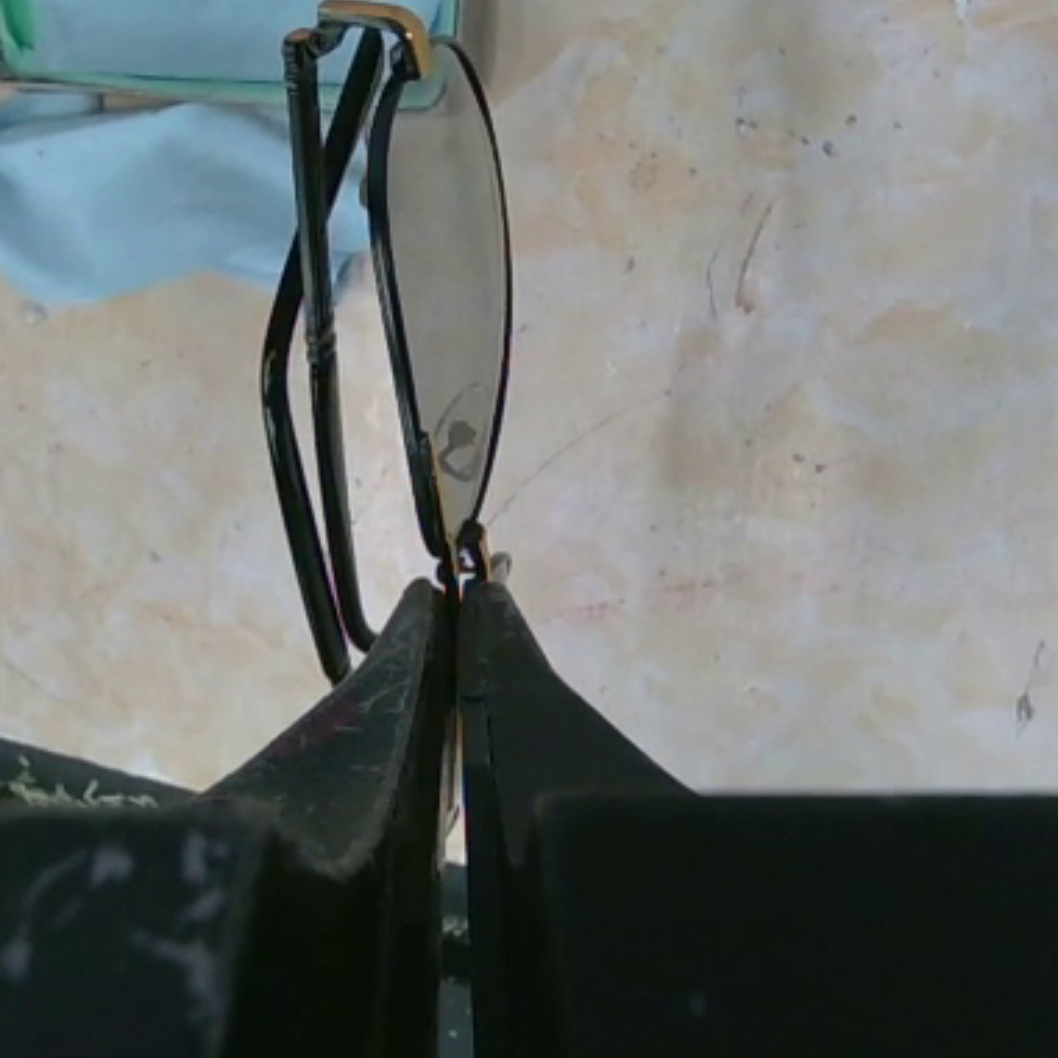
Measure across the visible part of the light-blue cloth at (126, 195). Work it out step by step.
Real size ≈ 5.2 cm
Edge pixels: (126, 112), (126, 290)
Apparent size = 290 - 112 = 178 px
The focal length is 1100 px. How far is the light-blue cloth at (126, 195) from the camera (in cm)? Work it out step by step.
Depth = focal length · real size / apparent size = 1100 · 5.2 / 178 = 32.1 cm
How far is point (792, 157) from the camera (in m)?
0.26
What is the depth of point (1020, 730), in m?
0.26
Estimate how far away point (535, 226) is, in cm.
28.4
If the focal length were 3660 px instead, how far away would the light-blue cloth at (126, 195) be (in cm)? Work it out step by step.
Depth = focal length · real size / apparent size = 3660 · 5.2 / 178 = 106.9 cm
